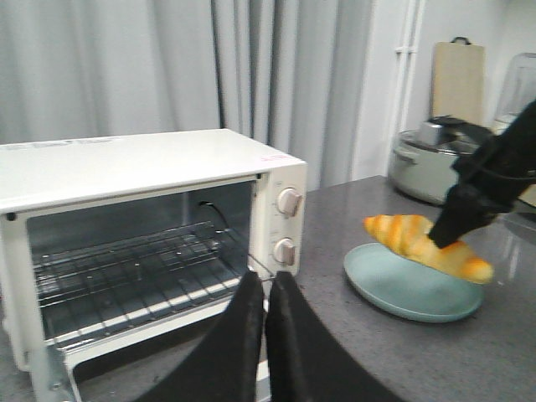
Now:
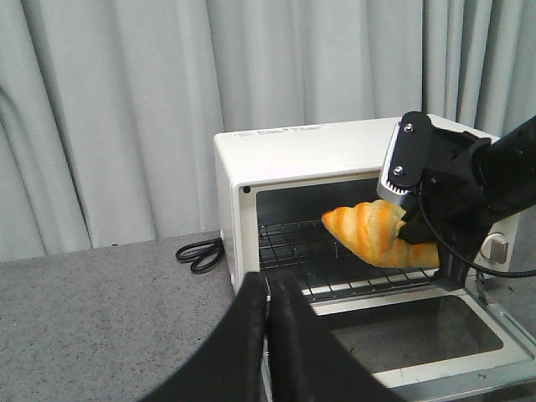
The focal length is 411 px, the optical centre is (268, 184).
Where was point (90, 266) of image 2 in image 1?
out of view
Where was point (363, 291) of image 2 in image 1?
[163, 314]
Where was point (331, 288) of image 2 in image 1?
[127, 317]
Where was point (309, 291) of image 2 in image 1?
[102, 325]
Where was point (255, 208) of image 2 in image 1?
[25, 238]
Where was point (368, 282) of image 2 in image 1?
[168, 303]
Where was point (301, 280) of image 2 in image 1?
[93, 314]
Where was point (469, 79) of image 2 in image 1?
[259, 97]
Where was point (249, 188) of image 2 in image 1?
[15, 214]
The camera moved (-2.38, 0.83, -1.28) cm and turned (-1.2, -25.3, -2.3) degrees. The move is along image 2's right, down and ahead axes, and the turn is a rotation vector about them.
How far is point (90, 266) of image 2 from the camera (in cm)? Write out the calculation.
Match in image 1: out of view, so can't triangulate
Depth: about 64.9 cm
